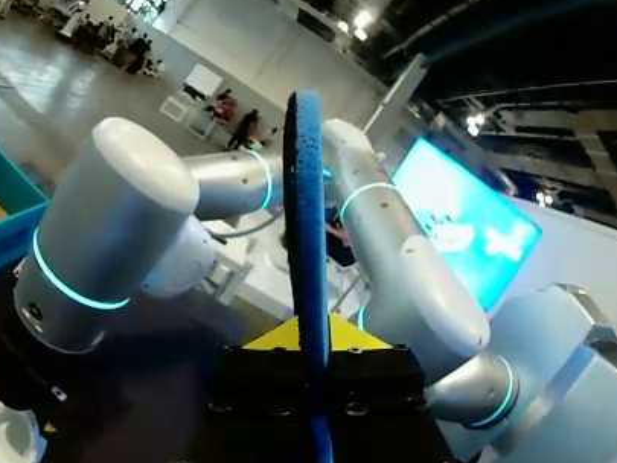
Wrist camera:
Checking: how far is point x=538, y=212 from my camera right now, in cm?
276.9 cm

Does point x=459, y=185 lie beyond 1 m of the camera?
yes

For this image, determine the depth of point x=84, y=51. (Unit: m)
5.602 m

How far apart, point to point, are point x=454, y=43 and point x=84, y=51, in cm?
874.0 cm

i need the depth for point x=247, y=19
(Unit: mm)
7669 mm

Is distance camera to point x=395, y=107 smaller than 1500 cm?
yes

